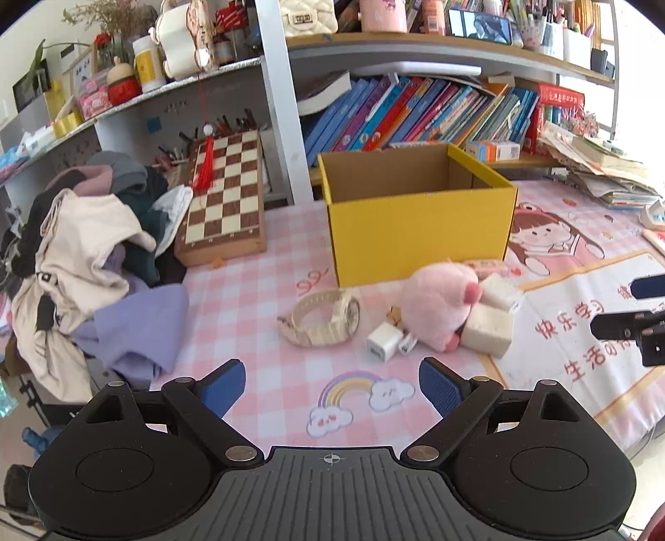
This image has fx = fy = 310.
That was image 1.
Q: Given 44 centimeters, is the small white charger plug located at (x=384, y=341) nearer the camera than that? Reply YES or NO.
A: YES
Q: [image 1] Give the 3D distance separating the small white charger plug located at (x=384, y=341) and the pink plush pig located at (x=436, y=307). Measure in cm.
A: about 6.0 centimeters
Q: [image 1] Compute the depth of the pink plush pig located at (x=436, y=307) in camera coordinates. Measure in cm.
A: about 27.5 centimeters
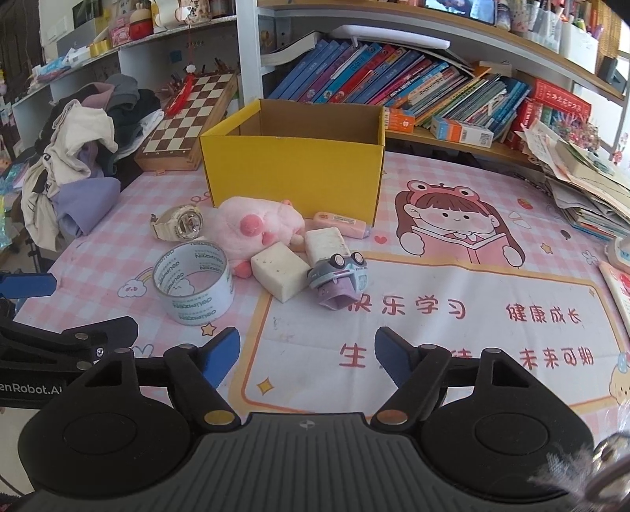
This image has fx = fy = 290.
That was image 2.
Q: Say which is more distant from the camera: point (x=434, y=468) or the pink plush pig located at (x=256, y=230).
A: the pink plush pig located at (x=256, y=230)
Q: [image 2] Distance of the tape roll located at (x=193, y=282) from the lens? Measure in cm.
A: about 32.6 centimeters
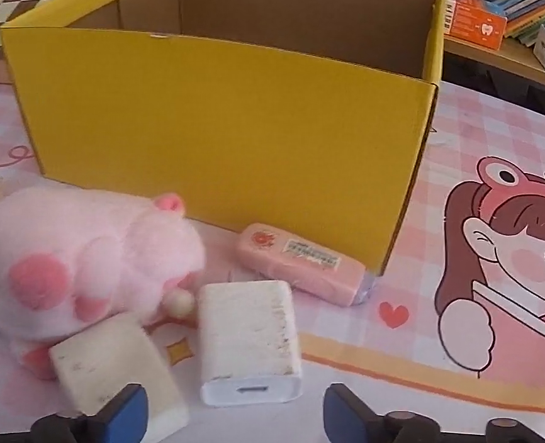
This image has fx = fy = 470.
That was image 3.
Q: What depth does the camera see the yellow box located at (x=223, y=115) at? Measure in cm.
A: about 22.0 centimeters
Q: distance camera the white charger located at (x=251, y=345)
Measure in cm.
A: about 19.4 centimeters
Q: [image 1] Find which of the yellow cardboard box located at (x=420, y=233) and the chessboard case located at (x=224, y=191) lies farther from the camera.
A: the chessboard case
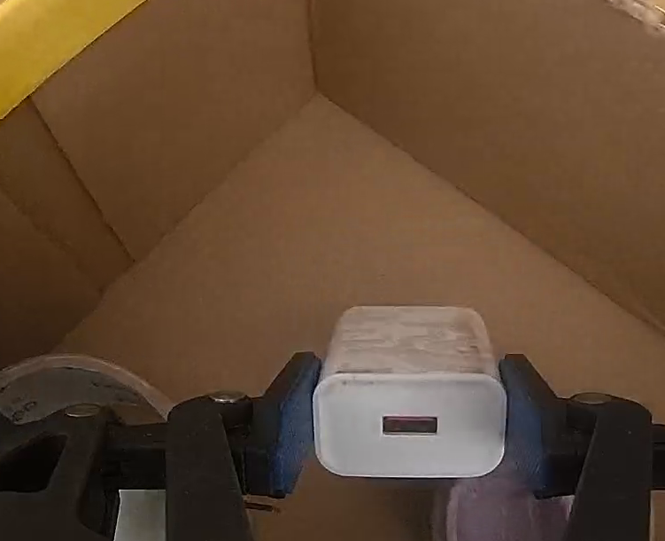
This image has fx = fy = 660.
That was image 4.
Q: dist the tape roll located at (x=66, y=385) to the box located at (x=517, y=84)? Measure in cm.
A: about 14.7 centimeters
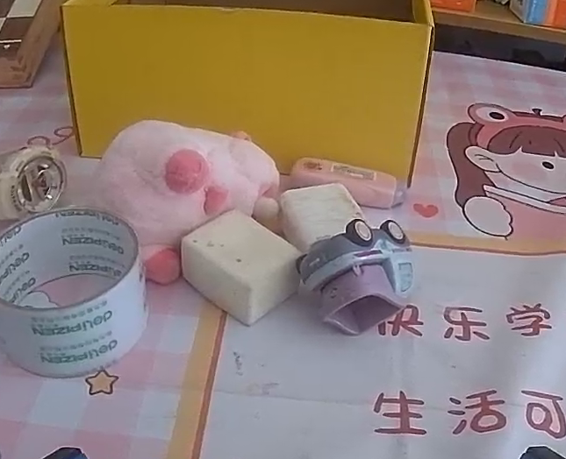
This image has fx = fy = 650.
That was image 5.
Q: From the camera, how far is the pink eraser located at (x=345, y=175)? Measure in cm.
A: about 42.5 centimeters
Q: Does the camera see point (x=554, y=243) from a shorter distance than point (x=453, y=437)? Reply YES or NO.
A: NO
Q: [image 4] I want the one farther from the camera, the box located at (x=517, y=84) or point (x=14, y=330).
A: point (x=14, y=330)
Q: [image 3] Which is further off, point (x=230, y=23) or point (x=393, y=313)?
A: point (x=230, y=23)
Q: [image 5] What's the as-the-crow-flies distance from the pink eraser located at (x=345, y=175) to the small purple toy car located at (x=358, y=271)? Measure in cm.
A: about 12.7 centimeters
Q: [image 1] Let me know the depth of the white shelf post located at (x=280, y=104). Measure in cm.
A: about 48.2 centimeters
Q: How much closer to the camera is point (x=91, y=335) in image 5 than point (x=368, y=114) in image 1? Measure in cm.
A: 29.9 centimeters
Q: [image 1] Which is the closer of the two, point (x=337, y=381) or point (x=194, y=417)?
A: point (x=194, y=417)
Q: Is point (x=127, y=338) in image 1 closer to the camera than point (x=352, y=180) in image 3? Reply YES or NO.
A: NO
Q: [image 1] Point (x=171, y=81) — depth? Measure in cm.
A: about 46.1 centimeters
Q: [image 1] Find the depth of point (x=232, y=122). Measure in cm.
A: about 72.0 centimeters
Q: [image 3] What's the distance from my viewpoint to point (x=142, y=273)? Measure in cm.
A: about 19.4 centimeters
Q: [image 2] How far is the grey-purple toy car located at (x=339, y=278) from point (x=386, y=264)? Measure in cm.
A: about 9.8 centimeters
